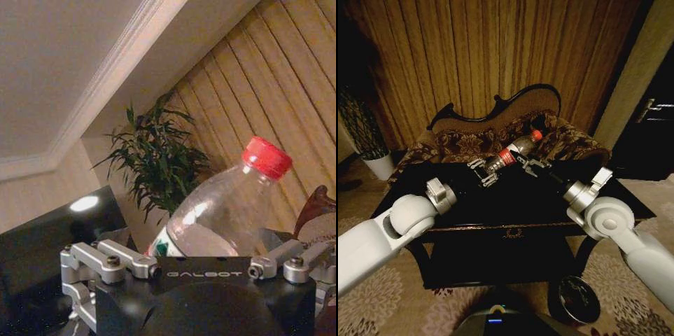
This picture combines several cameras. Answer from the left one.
(1) Work out how far point (96,67) is from point (249,67). Report lengths in m.
Solution: 1.26
(2) Compute the depth of point (249,67) in camera coordinates. Report lengths in m.
Solution: 2.27
(3) depth of point (87,152)
Report lengths in m.
Solution: 2.88
(4) Which is at less depth: point (52,40) or point (96,67)?
Solution: point (52,40)
(5) Say the depth of point (106,94). Report lengths in m.
Solution: 2.36
(6) What's the depth of point (233,64) in this frame? Report lengths in m.
Solution: 2.37
(7) What's the camera depth reading for point (101,98)? Report lengths in m.
Solution: 2.41
